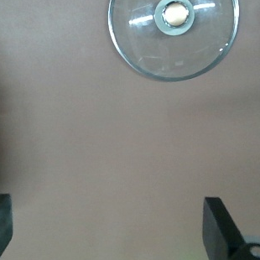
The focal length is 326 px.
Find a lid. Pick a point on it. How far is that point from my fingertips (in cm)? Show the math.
Where the fingertips would meet: at (107, 214), depth ≈ 16.4 cm
Lid: at (143, 47), depth ≈ 61.7 cm
Forward = object depth - fingertip depth = 61.7 - 16.4 = 45.3 cm
Right of the fingertips ≈ 3.8 cm
Down from the fingertips ≈ -14.6 cm
Straight-line distance = √(forward² + right² + down²) = √(45.3² + 3.8² + (-14.6)²) = 47.7 cm
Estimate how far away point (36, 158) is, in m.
0.664
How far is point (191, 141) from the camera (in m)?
0.645
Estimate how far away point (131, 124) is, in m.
0.644
